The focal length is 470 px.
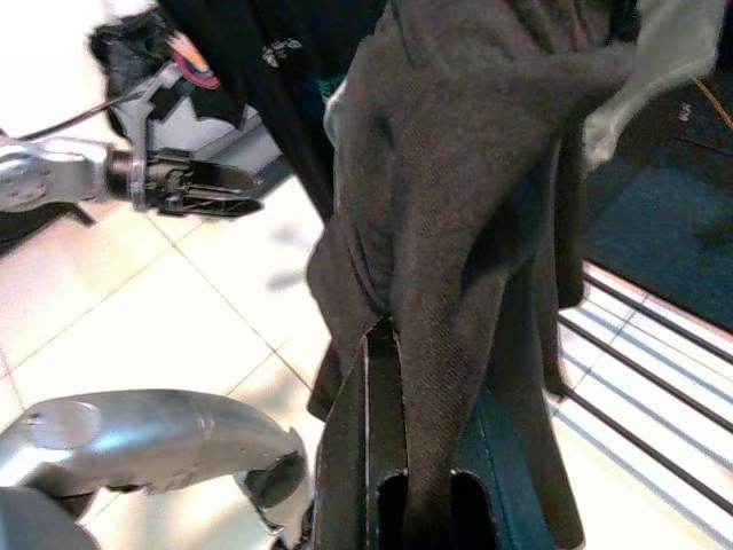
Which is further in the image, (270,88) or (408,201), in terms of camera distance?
(270,88)

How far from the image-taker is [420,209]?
7.6 centimetres

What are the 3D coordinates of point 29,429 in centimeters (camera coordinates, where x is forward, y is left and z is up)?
(36.5, 26.5, -12.7)

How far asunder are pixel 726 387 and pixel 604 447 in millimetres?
250

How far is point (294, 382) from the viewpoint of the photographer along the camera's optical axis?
1.055 metres

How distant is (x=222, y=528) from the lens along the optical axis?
87.7 centimetres

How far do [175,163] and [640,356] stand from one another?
0.905 metres

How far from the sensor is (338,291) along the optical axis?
0.130m

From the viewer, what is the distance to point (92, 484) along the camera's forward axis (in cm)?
38.0

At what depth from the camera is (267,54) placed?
570 millimetres

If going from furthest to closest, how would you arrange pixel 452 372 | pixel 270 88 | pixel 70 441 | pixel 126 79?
pixel 126 79, pixel 270 88, pixel 70 441, pixel 452 372

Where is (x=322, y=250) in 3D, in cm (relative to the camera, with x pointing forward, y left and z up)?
(14.2, 1.3, 0.5)

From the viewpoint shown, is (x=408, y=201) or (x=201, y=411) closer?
(x=408, y=201)

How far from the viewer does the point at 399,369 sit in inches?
3.00

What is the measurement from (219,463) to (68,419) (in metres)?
0.165

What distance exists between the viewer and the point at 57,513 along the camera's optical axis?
31.8 cm

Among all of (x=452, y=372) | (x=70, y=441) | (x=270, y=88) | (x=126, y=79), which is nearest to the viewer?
(x=452, y=372)

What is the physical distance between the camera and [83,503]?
0.384m

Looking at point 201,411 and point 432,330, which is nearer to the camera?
point 432,330

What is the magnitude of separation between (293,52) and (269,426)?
45.9cm

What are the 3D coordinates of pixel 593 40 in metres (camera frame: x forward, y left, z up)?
(0.095, -0.047, 0.047)

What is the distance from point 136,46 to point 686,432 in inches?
52.85

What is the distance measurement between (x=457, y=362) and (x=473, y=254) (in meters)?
0.017
